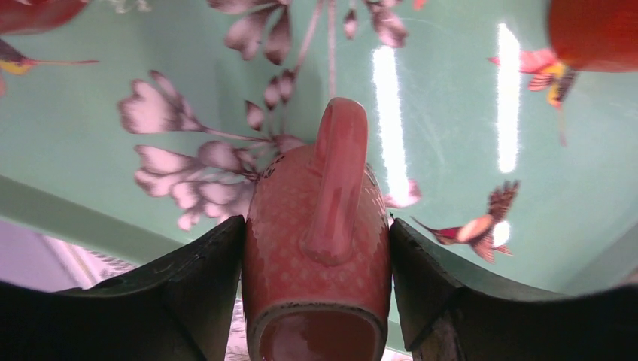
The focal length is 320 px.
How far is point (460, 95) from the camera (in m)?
0.165
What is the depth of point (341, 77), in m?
0.153
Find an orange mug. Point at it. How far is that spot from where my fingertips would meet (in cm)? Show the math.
Where the fingertips would meet: at (315, 224), depth ≈ 14.9 cm
Orange mug: at (317, 268), depth ≈ 9.9 cm
Ahead = object depth − fingertip depth = 9.9 − 14.9 = -5.0 cm
Right of the fingertips ≈ 0.1 cm
Down from the fingertips ≈ 0.7 cm
Straight-line distance = √(ahead² + right² + down²) = √((-5.0)² + 0.1² + 0.7²) = 5.0 cm
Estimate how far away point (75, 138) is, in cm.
15.2
